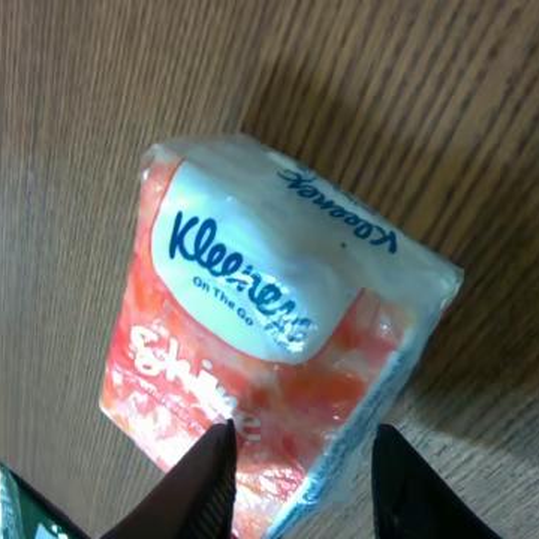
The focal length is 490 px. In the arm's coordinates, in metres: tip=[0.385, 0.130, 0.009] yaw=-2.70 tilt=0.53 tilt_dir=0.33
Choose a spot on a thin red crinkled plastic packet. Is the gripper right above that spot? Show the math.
Thin red crinkled plastic packet: at (286, 298)
Going straight down, the gripper lands at: (302, 446)
Gap right in the image ≈ 0.001 m
Gap up in the image ≈ 0.034 m
Image right, in the arm's axes = (cos(yaw), sin(yaw)) = (cos(-2.70), sin(-2.70)) = (-0.904, -0.427)
Image up, in the arm's axes = (-sin(yaw), cos(yaw)) = (0.427, -0.904)
Move = gap right × image right + gap up × image up = 0.001 × (-0.904, -0.427) + 0.034 × (0.427, -0.904) = (0.014, -0.031) m
Target = tip + move = (0.385, 0.130) + (0.014, -0.031) = (0.399, 0.099) m
Length of the move = √(0.014² + (-0.031)²) = 0.034 m
Lined up (within 0.02 m)? 0.034 ≥ 0.02, so no
